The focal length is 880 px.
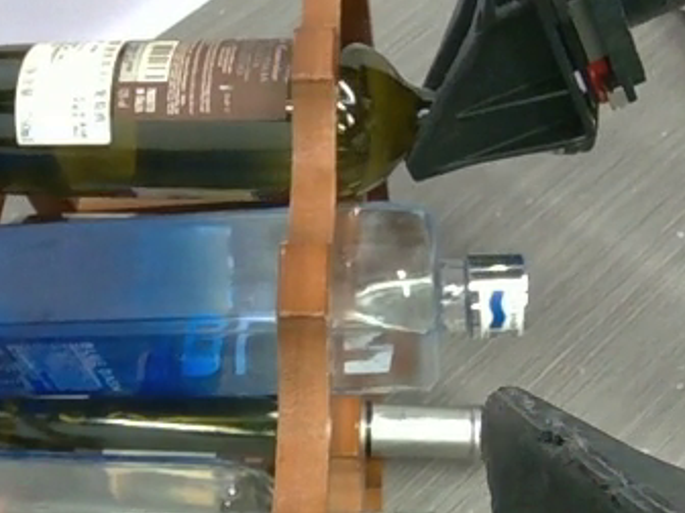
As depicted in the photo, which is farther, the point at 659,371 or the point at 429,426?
the point at 659,371

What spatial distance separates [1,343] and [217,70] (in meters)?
0.151

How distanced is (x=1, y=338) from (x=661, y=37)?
51.5 cm

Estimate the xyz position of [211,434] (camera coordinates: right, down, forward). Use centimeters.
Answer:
(-6.1, 8.2, 39.9)

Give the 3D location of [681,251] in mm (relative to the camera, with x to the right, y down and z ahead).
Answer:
(202, -2, 562)

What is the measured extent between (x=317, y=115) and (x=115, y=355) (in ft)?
0.421

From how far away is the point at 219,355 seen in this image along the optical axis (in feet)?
1.159

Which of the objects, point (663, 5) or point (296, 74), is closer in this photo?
point (296, 74)

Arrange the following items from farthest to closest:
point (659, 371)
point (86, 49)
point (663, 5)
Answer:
point (659, 371) → point (86, 49) → point (663, 5)

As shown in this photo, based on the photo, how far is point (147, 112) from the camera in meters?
0.386

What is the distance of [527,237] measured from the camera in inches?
22.76

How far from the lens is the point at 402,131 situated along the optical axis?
40.2 centimetres

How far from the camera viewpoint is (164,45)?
400 millimetres

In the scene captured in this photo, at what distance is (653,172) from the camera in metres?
0.596

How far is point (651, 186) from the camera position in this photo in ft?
1.939

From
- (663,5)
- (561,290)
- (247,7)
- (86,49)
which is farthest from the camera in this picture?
(247,7)

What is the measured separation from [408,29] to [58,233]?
0.405 meters

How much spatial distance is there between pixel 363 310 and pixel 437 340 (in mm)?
33

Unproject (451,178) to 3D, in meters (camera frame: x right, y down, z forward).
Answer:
(0.071, -0.052, 0.611)

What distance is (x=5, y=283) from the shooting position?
1.172 ft

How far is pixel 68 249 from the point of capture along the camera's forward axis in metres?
0.362

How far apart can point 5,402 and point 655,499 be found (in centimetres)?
35.7
